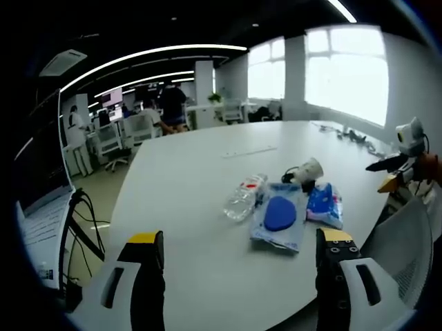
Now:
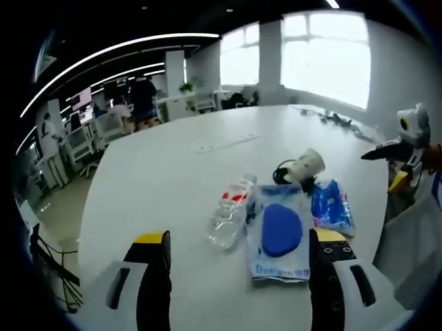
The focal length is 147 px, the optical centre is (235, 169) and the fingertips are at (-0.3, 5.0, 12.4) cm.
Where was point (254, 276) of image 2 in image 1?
[253, 237]
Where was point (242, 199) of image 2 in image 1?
[254, 188]
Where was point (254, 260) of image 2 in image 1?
[255, 229]
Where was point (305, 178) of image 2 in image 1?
[306, 181]
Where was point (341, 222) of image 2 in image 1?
[328, 213]
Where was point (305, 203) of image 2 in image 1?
[303, 198]
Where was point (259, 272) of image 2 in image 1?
[257, 236]
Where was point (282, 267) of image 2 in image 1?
[276, 238]
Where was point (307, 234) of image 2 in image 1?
[300, 220]
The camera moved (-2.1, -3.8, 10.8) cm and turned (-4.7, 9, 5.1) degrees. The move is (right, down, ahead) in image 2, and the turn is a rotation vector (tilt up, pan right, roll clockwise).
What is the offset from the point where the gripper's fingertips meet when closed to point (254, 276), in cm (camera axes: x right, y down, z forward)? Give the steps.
Match in image 1: (253, 237)
Lens distortion: too large to triangulate
Depth ≈ 15.7 cm
Right of the camera ≈ 2.6 cm
Down from the camera ≈ 14.4 cm
From the fingertips = (right, down, depth) − fingertips = (2.6, 14.4, 15.7) − (-0.3, 5.0, 12.4) = (2.9, 9.4, 3.3) cm
Between the fingers? no
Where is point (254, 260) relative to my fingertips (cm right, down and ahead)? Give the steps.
Match in image 1: (255, 229)
Lens distortion: too large to triangulate
Depth ≈ 19.0 cm
Right of the camera ≈ 2.9 cm
Down from the camera ≈ 13.7 cm
From the fingertips = (right, down, depth) − fingertips = (2.9, 13.7, 19.0) − (-0.3, 5.0, 12.4) = (3.2, 8.7, 6.6) cm
Between the fingers? no
